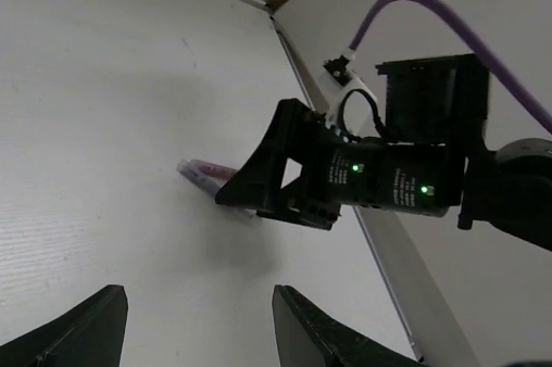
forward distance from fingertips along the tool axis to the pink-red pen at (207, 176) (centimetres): 26.1
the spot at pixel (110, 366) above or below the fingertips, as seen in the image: below
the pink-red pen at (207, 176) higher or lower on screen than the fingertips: higher
